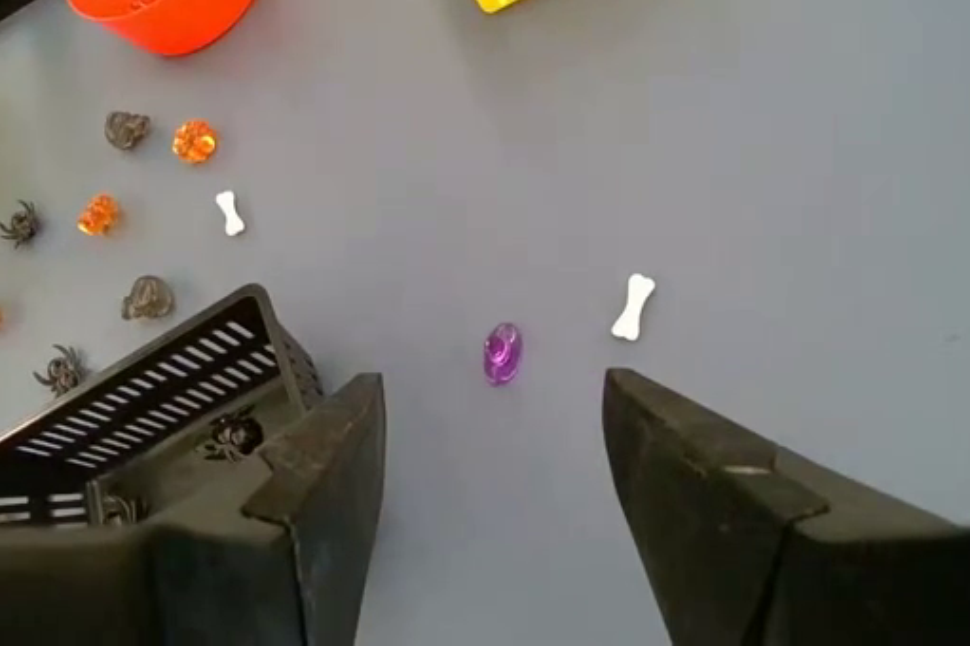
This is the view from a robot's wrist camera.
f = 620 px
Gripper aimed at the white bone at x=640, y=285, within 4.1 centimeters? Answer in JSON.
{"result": false}
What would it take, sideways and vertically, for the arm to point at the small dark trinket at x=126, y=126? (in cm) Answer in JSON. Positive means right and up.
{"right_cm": -18.5, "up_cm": 2.7}
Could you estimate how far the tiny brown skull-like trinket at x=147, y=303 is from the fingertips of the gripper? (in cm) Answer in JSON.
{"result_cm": 24.9}
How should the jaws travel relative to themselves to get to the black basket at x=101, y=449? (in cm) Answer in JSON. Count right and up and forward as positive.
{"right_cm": -16.0, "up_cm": -10.3, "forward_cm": 14.1}
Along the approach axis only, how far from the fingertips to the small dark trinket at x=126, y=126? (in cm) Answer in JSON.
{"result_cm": 27.0}
